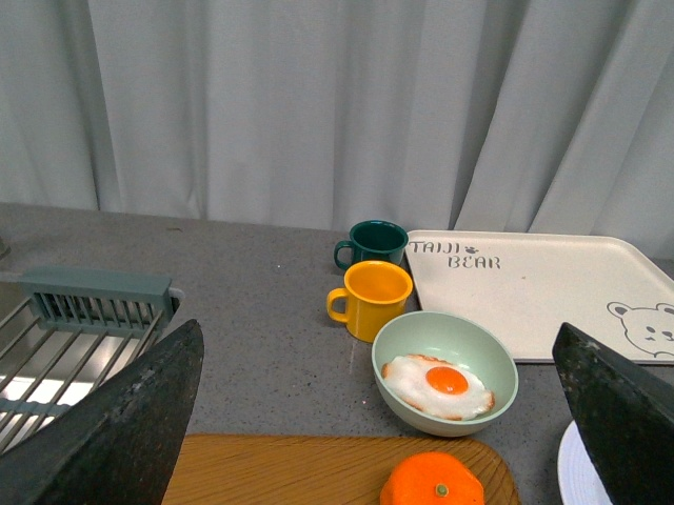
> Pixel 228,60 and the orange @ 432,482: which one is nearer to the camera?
the orange @ 432,482
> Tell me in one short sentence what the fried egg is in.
The fried egg is in the pale green bowl.
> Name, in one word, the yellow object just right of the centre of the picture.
Mug
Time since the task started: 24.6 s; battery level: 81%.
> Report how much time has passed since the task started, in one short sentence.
24.6 s have passed since the task started.
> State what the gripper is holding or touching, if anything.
The gripper isn't holding or touching anything.
